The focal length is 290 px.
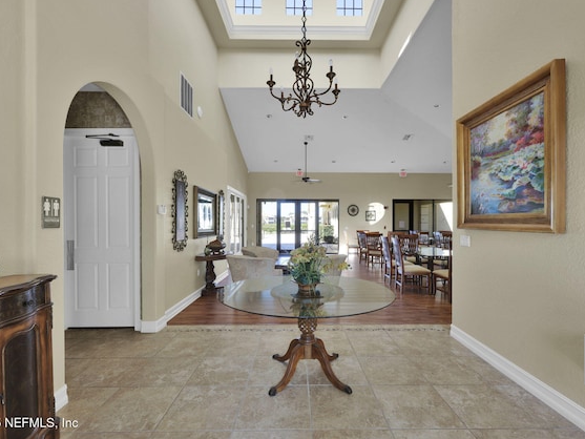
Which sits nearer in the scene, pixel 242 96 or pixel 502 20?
pixel 502 20

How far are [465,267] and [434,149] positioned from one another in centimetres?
718

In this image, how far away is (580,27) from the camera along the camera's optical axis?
1.83 meters

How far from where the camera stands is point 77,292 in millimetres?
3484

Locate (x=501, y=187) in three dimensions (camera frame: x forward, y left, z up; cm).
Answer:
(248, -181, 28)

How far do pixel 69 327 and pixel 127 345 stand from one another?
3.25ft

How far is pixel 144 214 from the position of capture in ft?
11.4

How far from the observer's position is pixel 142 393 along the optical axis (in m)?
2.26

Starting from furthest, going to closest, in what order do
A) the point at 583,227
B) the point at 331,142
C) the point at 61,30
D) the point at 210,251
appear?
1. the point at 331,142
2. the point at 210,251
3. the point at 61,30
4. the point at 583,227

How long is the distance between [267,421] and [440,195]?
434 inches

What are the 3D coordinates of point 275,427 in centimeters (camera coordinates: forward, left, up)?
(187, 11, -133)

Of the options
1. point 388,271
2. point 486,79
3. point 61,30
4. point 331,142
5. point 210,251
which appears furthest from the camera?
point 331,142

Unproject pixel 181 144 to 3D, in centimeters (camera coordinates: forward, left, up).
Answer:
(428, 162, 109)

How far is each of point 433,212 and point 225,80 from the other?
8.81m

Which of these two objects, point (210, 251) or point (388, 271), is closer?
point (210, 251)

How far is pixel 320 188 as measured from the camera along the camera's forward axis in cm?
1100

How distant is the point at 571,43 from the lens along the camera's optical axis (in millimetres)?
1884

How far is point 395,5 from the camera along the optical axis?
495cm

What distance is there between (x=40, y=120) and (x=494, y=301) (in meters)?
3.83

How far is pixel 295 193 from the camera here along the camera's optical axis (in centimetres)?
1102

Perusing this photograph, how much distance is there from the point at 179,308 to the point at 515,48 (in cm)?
469

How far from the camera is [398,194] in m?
11.1

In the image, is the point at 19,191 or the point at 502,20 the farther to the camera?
the point at 502,20
